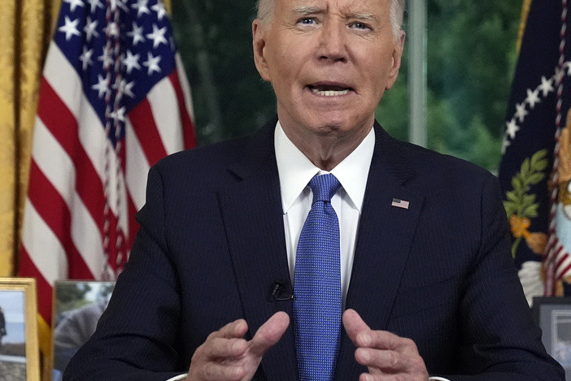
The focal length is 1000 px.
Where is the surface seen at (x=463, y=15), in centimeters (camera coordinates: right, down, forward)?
(67, -66, 374)

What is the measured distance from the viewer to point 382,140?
6.59 ft

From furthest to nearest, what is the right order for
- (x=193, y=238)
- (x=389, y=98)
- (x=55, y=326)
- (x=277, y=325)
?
1. (x=389, y=98)
2. (x=55, y=326)
3. (x=193, y=238)
4. (x=277, y=325)

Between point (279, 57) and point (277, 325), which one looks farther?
point (279, 57)

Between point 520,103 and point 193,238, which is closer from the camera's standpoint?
point 193,238

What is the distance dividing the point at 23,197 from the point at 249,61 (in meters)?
0.97

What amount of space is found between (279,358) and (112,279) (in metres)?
1.62

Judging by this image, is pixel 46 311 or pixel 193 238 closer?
pixel 193 238

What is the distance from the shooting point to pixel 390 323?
1736 mm

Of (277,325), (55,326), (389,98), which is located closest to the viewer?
(277,325)

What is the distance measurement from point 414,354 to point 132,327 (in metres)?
0.56

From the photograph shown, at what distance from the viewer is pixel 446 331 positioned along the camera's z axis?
1773 mm

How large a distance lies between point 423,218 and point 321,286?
25 cm

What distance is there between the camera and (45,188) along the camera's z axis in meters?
3.31

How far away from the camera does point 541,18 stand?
3315 millimetres

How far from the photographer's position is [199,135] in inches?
149

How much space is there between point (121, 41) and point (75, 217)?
2.04 ft

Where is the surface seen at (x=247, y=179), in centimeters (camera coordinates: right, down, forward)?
(-7, -2, 190)

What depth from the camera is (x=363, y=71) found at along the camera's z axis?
1893 millimetres

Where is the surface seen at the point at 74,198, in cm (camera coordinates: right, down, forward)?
(-71, 3, 339)

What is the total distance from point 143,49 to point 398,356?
2.30m

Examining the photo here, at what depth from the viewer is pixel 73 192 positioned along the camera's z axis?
3388mm

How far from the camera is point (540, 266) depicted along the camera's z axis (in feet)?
10.7
